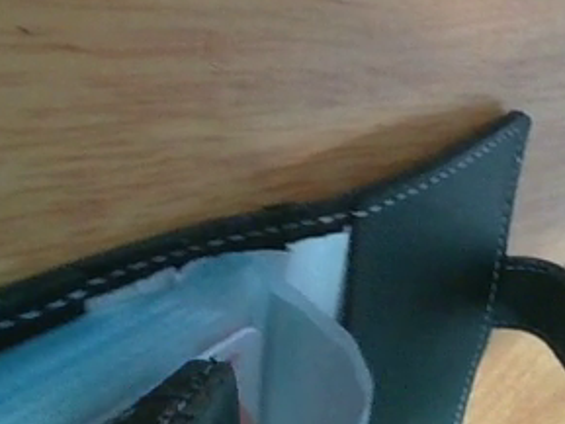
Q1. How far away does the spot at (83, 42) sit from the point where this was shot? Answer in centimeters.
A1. I'd estimate 8.8 centimetres.

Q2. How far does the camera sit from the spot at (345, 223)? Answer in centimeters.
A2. I'd say 12.1 centimetres.

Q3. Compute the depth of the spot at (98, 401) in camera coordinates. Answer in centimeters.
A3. I'd say 9.6 centimetres.

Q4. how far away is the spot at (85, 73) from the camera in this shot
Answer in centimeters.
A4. The camera is 9.0 centimetres from the spot at (85, 73).

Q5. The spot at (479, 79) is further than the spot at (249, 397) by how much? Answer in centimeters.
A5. 3.2 centimetres.

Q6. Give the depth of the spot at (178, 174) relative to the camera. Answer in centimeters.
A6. It's about 10.6 centimetres away.

